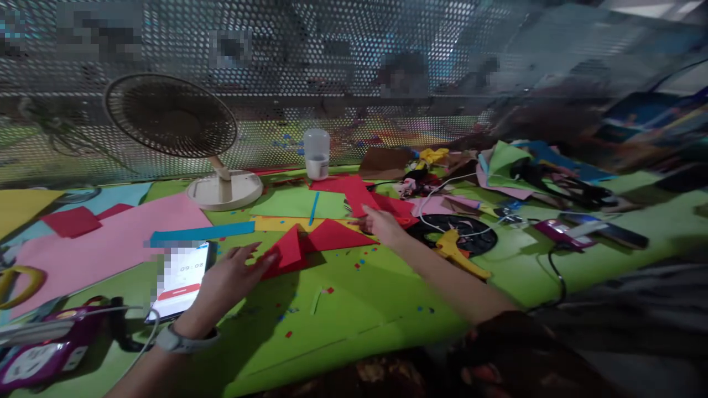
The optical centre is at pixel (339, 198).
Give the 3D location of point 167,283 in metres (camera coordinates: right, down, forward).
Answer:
(-0.312, 0.204, 0.317)

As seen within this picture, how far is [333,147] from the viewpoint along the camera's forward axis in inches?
30.01

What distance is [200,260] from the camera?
352mm

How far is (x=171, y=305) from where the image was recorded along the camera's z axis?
0.937ft

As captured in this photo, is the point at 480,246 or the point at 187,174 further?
the point at 187,174

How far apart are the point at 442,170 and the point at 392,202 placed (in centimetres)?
33.3

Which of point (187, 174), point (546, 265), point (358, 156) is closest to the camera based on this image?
point (546, 265)

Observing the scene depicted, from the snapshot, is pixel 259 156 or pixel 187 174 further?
pixel 259 156

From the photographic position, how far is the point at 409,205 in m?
0.515

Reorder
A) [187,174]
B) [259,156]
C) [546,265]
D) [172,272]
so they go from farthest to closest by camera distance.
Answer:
1. [259,156]
2. [187,174]
3. [546,265]
4. [172,272]

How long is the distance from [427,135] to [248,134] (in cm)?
86.8

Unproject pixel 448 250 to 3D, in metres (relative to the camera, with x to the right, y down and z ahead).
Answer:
(0.231, 0.146, 0.370)

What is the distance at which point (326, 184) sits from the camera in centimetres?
55.3

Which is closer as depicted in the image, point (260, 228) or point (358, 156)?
point (260, 228)

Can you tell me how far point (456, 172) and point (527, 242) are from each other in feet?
1.126

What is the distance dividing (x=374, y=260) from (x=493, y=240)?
1.039 feet

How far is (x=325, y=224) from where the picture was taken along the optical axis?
1.436ft

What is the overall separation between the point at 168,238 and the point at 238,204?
0.545ft

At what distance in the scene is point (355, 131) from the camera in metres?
0.912

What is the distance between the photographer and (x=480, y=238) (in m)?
0.438

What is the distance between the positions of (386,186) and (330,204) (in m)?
0.215

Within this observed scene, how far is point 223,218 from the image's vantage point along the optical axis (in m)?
0.447

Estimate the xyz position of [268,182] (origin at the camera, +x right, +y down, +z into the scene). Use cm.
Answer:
(-22.9, -6.8, 56.2)
